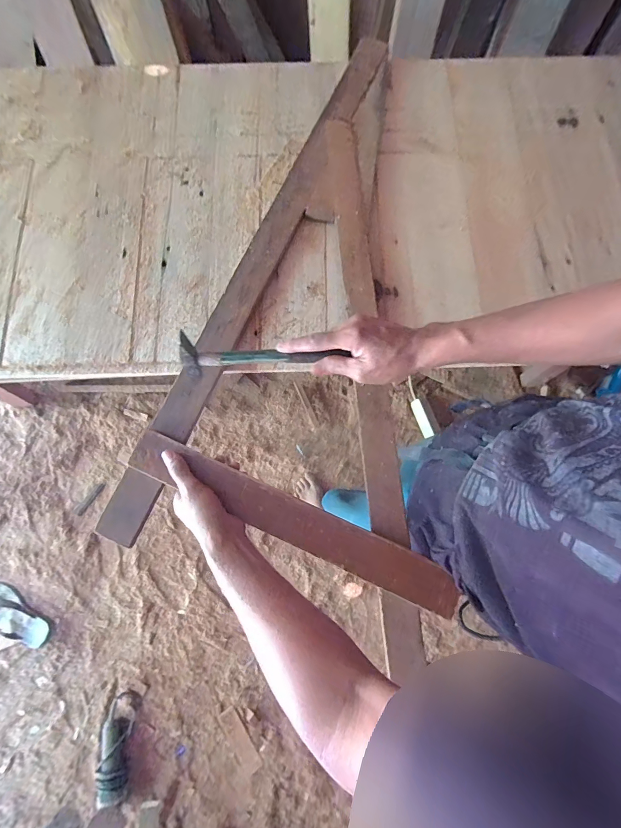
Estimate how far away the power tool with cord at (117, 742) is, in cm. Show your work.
Endpoints: (122, 692), (107, 808)
True size ~ 34.9 cm
Size in pixels = sqrt((122 - 107)**2 + (808 - 692)**2) = 117 px
Focal length ~ 360 px
Depth = focal length * true size / size in pixels = 360 * 34.9 / 117 = 107.4 cm
